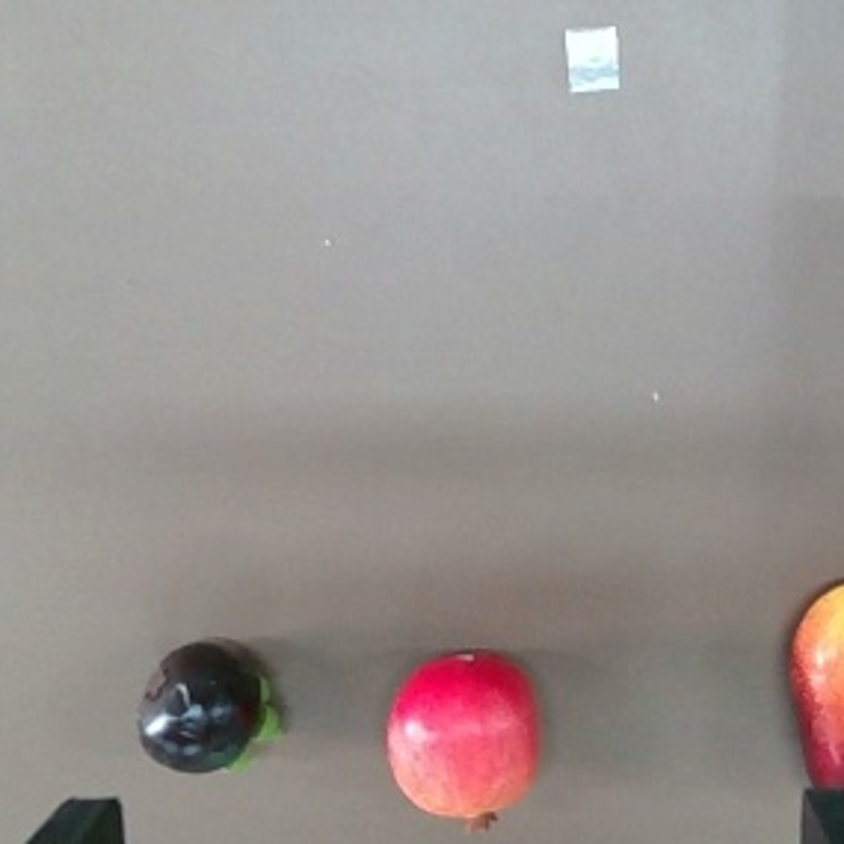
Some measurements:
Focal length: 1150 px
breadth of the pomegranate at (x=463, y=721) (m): 0.07
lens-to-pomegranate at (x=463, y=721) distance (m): 0.55
